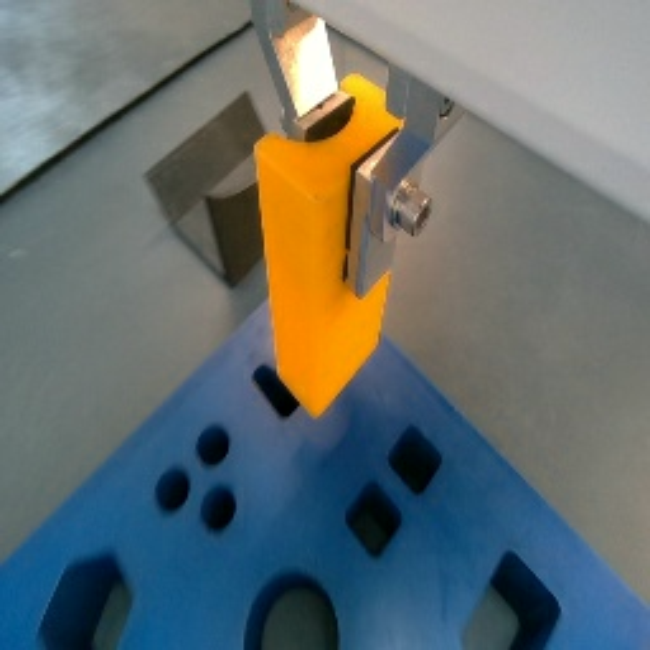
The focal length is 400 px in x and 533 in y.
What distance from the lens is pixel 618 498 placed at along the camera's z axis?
9.65 inches

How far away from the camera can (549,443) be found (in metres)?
0.26

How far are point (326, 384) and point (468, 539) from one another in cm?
9.2

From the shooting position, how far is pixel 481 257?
33.1cm

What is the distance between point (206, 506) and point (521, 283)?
0.27m

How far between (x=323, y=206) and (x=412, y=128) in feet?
0.10

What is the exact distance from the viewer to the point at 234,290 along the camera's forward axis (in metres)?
0.33

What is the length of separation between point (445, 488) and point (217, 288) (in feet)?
0.69

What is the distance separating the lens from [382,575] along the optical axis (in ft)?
0.61

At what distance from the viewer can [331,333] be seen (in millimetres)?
158

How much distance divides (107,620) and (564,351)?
1.080 ft

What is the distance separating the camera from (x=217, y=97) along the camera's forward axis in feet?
1.45

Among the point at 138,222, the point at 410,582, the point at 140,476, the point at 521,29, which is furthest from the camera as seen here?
the point at 138,222

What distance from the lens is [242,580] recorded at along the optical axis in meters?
0.19

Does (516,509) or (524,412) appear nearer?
(516,509)

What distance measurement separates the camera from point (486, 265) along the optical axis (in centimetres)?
32.7

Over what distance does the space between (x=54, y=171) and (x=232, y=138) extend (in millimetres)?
189

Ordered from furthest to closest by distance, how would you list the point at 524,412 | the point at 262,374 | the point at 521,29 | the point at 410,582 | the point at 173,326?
the point at 173,326
the point at 524,412
the point at 262,374
the point at 410,582
the point at 521,29

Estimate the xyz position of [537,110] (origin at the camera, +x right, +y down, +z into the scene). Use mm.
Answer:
(36, -27, 65)

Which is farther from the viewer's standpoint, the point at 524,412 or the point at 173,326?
the point at 173,326

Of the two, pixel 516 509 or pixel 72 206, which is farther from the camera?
pixel 72 206

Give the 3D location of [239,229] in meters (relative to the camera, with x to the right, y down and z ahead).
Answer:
(-0.059, -0.056, 0.302)

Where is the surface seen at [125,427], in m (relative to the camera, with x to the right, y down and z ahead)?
(-0.134, 0.052, 0.276)
